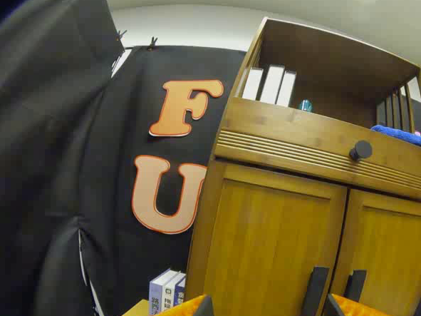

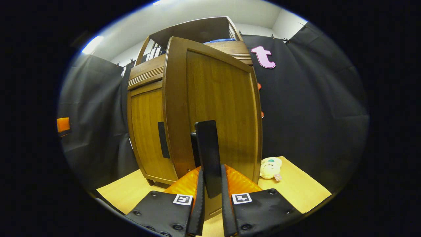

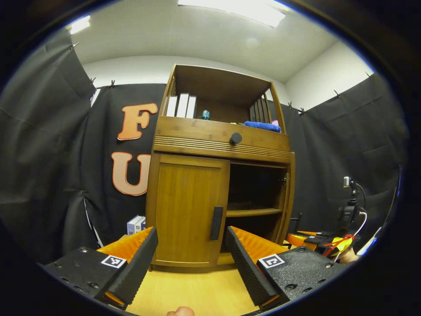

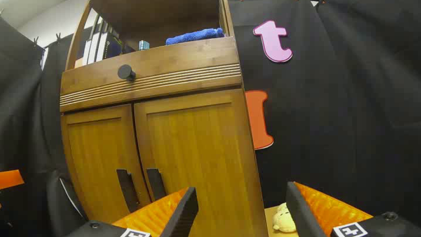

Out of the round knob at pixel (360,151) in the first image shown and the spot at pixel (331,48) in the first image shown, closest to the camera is the round knob at pixel (360,151) in the first image shown.
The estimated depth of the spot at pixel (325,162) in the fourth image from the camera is 0.868 metres.
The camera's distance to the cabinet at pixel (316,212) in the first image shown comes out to 0.380 metres.
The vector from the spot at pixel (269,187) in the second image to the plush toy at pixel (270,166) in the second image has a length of 0.151 metres.
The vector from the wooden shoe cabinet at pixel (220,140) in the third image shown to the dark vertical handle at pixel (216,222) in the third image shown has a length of 0.326 metres.
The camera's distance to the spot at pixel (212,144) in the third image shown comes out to 0.490 metres.
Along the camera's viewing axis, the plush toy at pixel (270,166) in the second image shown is 0.501 metres out.
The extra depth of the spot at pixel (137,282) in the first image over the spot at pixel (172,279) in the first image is 0.285 metres.
